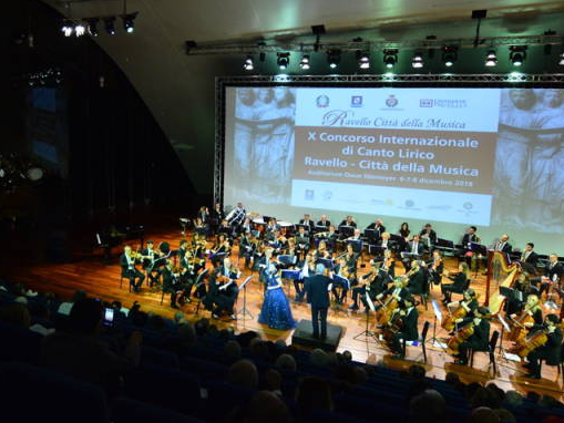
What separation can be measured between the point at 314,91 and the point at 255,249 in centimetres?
491

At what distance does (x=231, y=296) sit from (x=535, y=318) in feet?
14.3

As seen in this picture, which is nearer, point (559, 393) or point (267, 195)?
point (559, 393)

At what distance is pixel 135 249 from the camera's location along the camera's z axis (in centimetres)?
1224

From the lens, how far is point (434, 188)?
13502 millimetres

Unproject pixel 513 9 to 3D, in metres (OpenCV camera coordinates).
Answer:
(4.39, -4.00, 11.05)

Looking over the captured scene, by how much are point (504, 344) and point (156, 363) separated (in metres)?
7.19

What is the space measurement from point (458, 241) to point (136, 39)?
9732 millimetres

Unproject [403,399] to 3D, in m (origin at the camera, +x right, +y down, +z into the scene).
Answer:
(0.86, 1.39, 4.29)

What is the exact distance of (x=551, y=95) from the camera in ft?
41.5

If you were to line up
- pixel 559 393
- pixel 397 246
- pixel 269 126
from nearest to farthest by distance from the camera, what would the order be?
pixel 559 393 → pixel 397 246 → pixel 269 126

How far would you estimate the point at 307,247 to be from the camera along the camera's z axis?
1154 centimetres

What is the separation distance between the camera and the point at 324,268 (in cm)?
896

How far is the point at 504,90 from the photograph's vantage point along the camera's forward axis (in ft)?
42.2

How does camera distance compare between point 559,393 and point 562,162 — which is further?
point 562,162

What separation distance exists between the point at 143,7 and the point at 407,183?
7.68m

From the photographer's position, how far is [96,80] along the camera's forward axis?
14703mm

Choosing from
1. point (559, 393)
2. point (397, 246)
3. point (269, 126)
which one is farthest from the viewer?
point (269, 126)

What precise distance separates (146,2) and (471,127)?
317 inches

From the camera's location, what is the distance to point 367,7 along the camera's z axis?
10769 mm

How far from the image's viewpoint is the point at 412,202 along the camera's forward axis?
13.7m

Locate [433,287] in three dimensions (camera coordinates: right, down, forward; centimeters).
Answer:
(296, 151, 1167)
